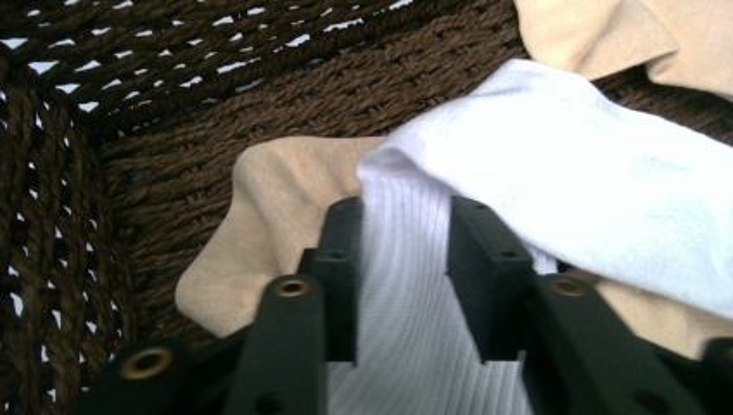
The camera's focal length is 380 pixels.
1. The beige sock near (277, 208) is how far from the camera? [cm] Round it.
Around 13 cm.
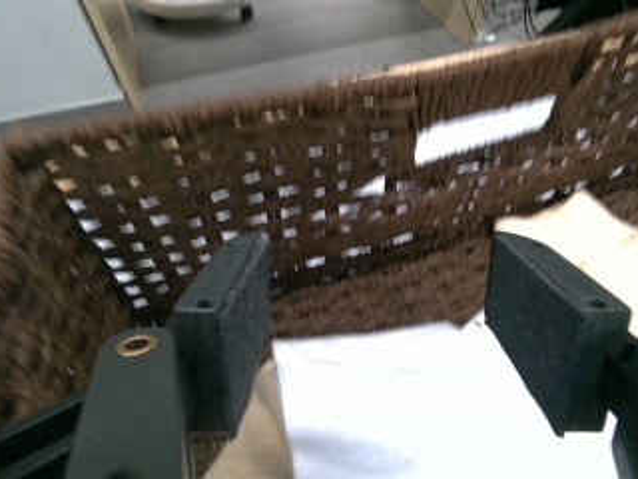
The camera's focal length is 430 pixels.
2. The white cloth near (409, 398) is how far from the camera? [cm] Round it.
Around 15 cm.
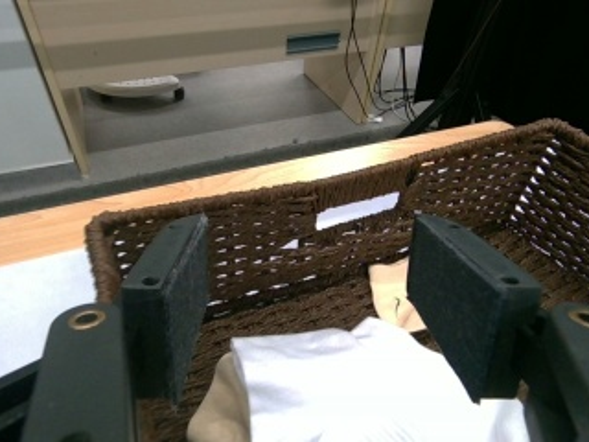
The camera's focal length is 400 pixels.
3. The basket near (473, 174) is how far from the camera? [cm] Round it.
Around 35 cm.
